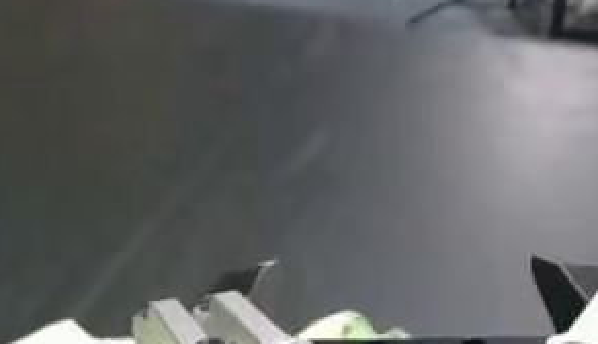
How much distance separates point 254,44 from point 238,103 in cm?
8.4

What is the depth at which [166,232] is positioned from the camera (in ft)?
1.131

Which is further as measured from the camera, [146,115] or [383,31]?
[383,31]

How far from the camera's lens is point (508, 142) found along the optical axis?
1.313 feet

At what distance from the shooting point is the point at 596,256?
0.320 meters

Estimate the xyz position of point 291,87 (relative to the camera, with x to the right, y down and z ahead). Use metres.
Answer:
(-0.004, -0.057, 0.455)

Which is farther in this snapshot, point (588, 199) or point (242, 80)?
point (242, 80)

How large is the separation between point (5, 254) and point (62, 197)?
1.71 inches

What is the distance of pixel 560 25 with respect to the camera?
2158mm

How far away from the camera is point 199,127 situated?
0.418 metres

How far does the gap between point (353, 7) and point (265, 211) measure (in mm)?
2362

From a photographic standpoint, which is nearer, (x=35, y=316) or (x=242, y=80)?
(x=35, y=316)

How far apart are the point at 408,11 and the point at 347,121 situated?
228.2 cm

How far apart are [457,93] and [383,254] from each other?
164 mm

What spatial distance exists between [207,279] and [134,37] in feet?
0.857

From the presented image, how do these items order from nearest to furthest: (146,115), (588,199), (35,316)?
(35,316) < (588,199) < (146,115)

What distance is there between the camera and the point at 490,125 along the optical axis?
413 millimetres

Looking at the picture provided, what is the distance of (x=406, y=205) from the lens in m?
0.355

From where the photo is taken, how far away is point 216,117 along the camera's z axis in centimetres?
42.6

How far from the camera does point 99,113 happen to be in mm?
433

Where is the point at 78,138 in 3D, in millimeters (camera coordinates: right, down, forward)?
(-127, -21, 410)

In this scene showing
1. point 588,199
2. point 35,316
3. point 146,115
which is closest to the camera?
point 35,316

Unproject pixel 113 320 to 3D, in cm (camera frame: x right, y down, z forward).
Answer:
(-7.7, 6.2, 30.1)
